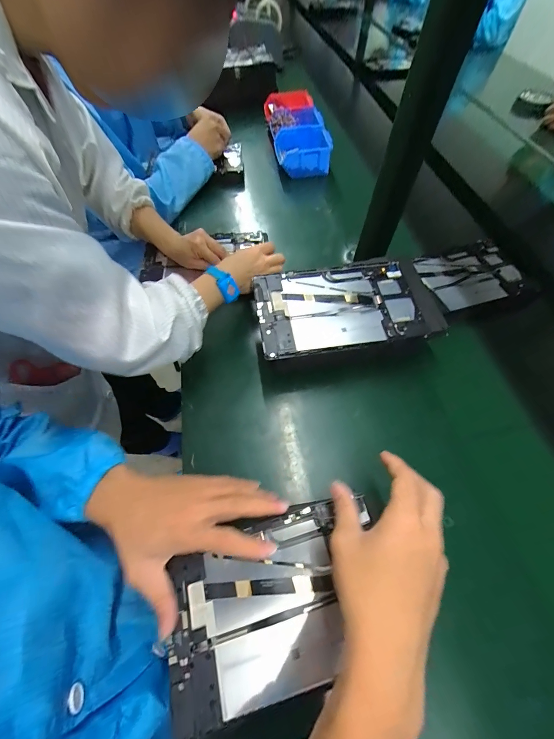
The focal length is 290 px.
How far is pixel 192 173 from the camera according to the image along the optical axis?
0.702 meters

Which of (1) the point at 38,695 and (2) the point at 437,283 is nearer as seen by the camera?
(1) the point at 38,695

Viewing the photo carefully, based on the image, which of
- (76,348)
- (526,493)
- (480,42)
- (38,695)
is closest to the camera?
(38,695)

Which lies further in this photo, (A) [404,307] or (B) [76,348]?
(A) [404,307]

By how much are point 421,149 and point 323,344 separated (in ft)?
0.963

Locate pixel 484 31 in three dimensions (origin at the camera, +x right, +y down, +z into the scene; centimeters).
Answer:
(91.2, -148.8, 127.6)

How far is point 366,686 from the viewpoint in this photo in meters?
0.187

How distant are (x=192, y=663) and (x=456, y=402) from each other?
0.455 m

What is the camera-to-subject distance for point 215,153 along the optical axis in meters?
0.762

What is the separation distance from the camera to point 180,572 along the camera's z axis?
30.9 cm

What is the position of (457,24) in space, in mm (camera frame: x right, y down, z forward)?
(169, -322, 271)

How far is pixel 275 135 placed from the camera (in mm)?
836

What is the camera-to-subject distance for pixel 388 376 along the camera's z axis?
436 mm

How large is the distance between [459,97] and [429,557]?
7.093ft

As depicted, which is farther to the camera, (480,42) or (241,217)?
(480,42)

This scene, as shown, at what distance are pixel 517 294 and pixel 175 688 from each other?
731 millimetres

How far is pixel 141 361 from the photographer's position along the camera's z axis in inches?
13.82

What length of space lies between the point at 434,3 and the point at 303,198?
0.523 m

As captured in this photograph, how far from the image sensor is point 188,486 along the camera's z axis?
1.095 ft

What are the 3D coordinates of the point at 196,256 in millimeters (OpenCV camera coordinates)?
(-147, -206, 529)

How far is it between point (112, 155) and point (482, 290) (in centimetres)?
71.9

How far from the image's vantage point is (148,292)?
35.9 centimetres

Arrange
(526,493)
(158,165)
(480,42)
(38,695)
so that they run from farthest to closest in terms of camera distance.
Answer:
1. (480,42)
2. (158,165)
3. (526,493)
4. (38,695)
